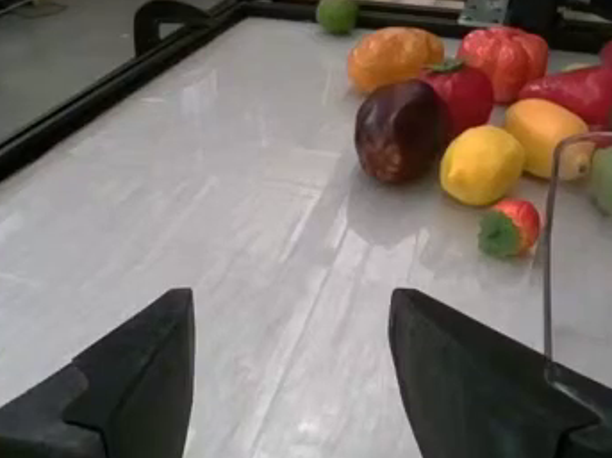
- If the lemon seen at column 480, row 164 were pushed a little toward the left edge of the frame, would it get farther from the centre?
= no
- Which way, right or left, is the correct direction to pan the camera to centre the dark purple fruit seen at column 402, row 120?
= right
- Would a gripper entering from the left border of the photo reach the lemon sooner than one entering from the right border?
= no
